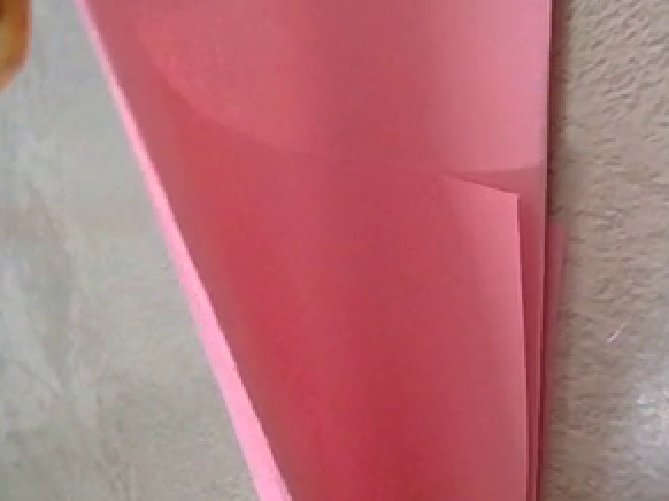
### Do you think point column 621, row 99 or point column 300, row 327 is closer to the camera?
point column 621, row 99

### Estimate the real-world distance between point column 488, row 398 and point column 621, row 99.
3.0 centimetres

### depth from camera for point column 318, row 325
10.3 centimetres

